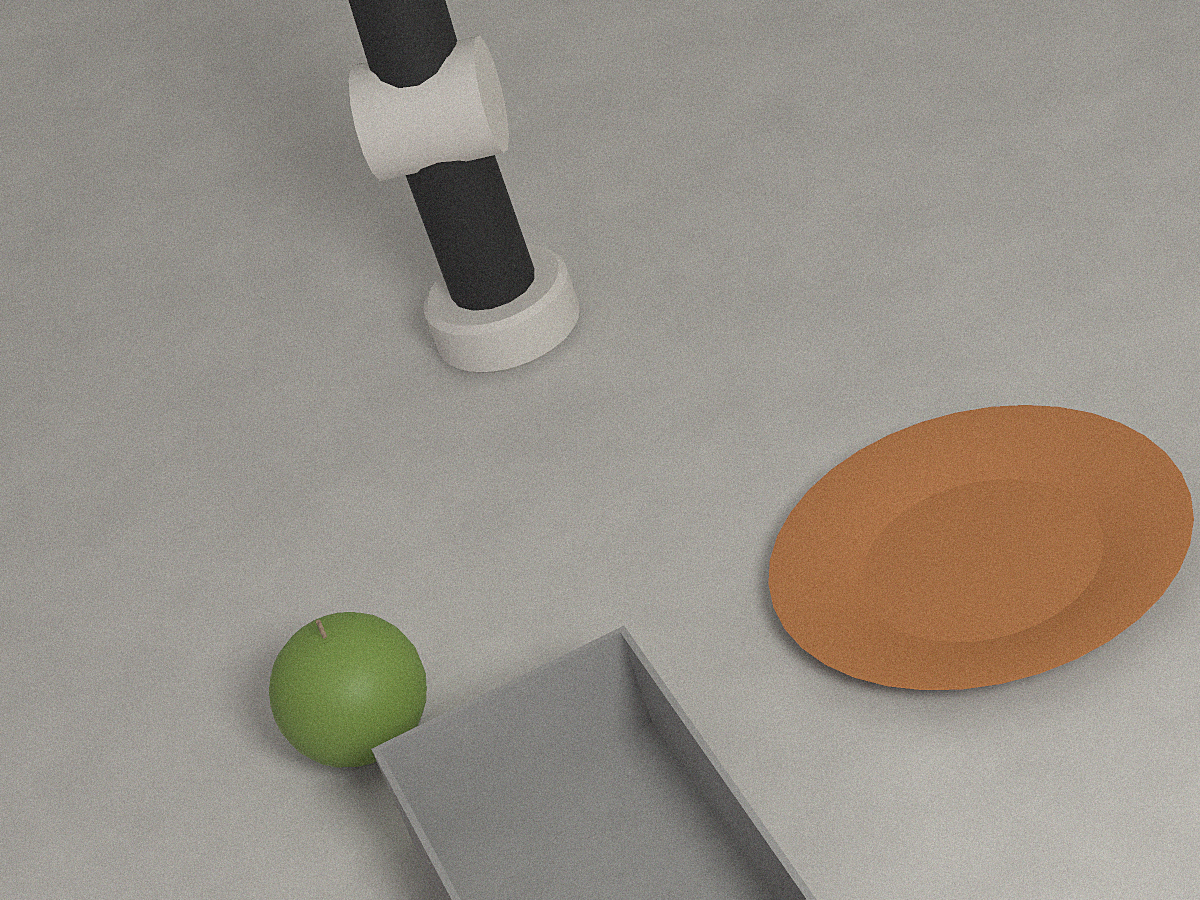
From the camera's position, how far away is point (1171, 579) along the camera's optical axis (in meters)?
1.342

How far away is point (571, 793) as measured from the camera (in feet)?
4.458

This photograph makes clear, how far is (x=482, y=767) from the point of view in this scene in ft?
4.454

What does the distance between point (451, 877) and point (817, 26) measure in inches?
29.58

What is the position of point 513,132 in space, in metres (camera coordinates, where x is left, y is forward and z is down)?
(0.057, 1.874, -0.209)

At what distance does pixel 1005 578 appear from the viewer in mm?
1393

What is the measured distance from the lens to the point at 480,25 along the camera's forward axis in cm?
200.5

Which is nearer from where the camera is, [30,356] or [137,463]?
[137,463]

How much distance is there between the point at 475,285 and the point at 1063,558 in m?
0.415

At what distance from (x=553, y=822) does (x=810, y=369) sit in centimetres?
34.9

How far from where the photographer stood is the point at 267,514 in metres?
1.612

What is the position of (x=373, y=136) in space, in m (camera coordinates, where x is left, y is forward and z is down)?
(0.125, 1.573, -0.173)

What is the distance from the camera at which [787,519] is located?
1.455 metres

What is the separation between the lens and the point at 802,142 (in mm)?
1767

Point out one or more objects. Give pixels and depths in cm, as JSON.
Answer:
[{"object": "plate", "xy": [981, 547], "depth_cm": 141.6}]

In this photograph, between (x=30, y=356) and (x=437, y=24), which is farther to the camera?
(x=30, y=356)

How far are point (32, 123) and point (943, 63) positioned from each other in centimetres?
69.0

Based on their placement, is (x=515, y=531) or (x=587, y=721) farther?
(x=515, y=531)
